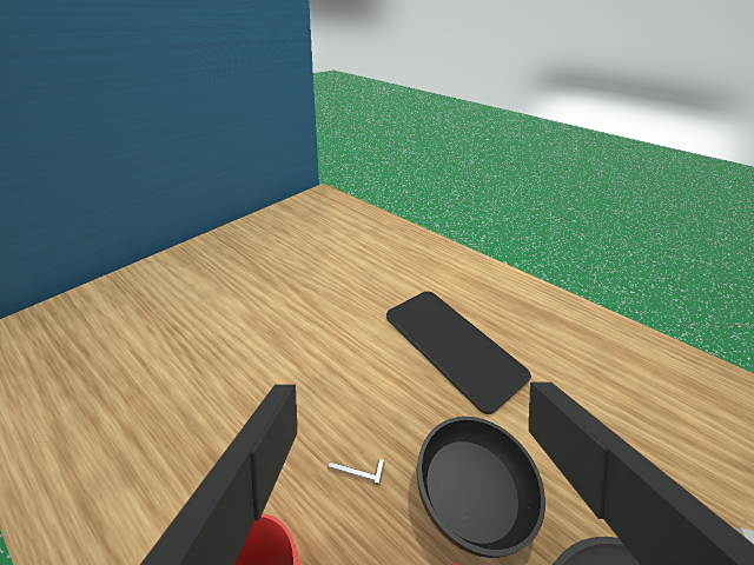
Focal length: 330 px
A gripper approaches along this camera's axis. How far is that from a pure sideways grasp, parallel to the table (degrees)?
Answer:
41 deg
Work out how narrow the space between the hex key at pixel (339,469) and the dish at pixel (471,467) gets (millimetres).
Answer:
30 millimetres
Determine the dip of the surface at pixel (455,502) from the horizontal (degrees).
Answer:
0 deg
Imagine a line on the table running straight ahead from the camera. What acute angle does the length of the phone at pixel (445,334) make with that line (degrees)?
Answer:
41 deg
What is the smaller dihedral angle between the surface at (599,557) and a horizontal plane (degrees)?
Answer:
28 deg
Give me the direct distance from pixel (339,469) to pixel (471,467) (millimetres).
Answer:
108 millimetres
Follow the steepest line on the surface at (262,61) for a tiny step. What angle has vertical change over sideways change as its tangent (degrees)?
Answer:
90 deg
